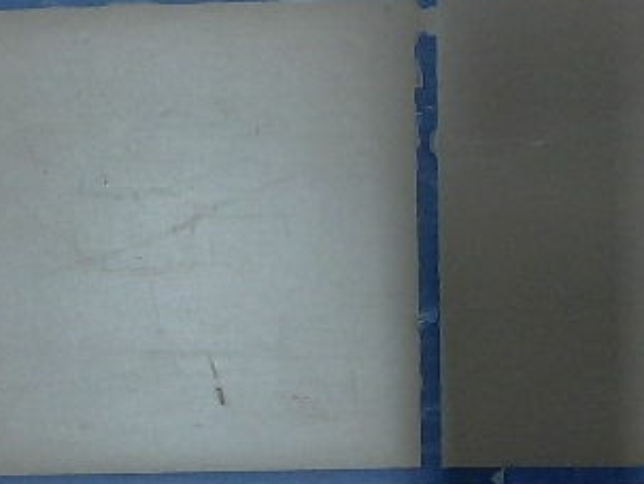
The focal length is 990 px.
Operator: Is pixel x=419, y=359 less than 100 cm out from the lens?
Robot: Yes
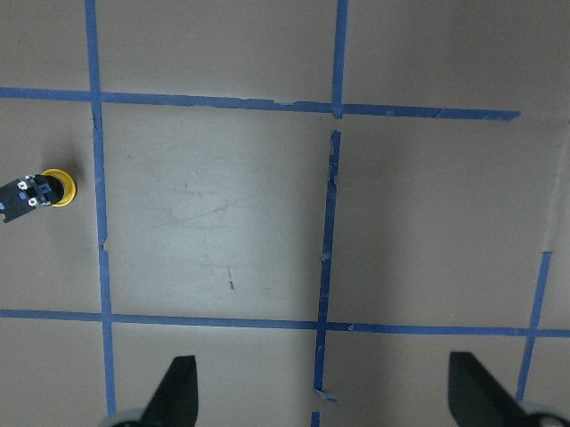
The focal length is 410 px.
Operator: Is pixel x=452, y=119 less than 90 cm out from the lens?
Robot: Yes
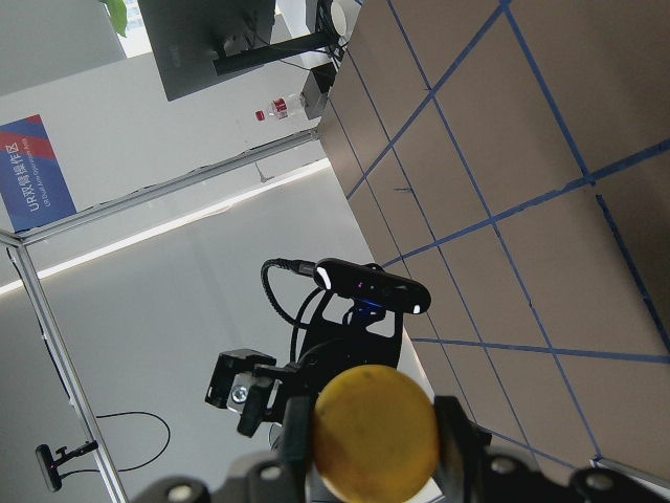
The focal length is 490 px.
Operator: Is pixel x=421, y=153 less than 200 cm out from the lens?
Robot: Yes
